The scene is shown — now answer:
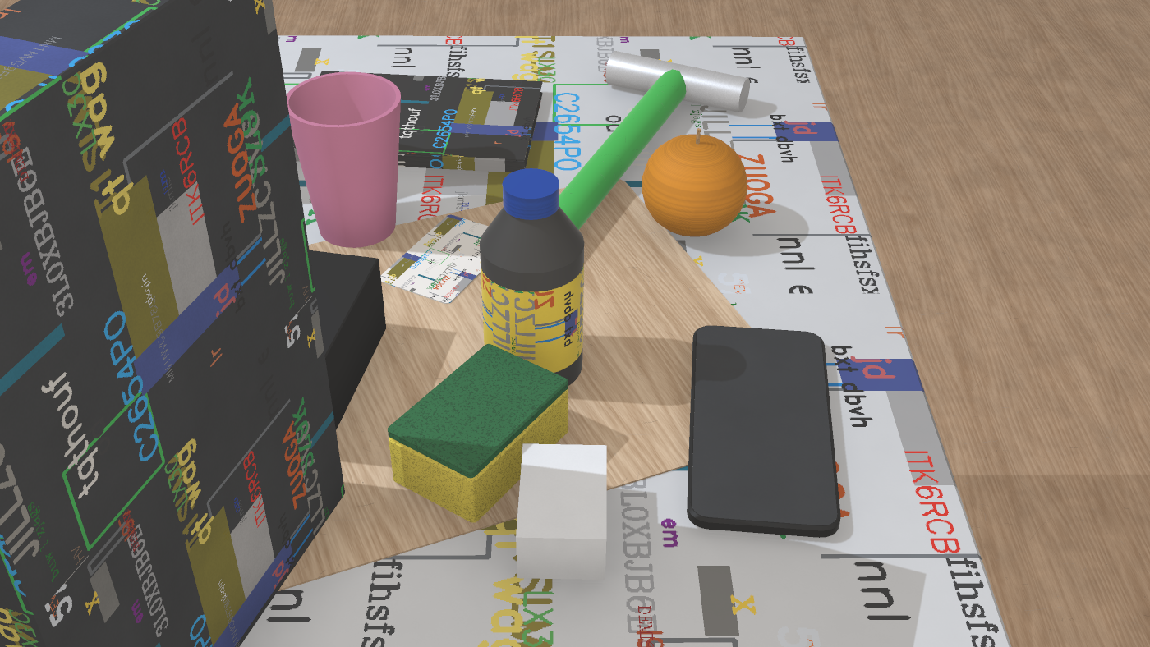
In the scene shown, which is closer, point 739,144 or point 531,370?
point 531,370

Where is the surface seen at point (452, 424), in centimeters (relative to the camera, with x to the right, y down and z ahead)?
(-6.2, 5.1, 64.7)

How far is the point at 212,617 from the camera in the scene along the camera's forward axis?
1.818ft

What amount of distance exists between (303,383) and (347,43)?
1.828ft

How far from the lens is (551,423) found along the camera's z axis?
67.6cm

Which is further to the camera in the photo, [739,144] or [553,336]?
[739,144]

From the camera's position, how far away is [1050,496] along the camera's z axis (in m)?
1.607

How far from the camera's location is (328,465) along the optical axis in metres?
0.635

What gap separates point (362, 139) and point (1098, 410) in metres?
1.294

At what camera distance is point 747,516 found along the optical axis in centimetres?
64.1

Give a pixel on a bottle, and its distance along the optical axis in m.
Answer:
(534, 276), 0.672 m

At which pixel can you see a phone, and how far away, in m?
(761, 433), 0.688 m

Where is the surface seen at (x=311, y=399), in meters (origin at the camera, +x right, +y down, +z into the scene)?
(-0.124, 0.036, 0.601)

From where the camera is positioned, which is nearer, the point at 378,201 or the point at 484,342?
the point at 484,342

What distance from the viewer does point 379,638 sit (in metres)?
0.591

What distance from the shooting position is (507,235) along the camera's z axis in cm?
67.3

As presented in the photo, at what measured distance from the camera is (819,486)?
658mm

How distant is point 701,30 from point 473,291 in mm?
1971

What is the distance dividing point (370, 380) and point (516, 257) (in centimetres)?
12.7
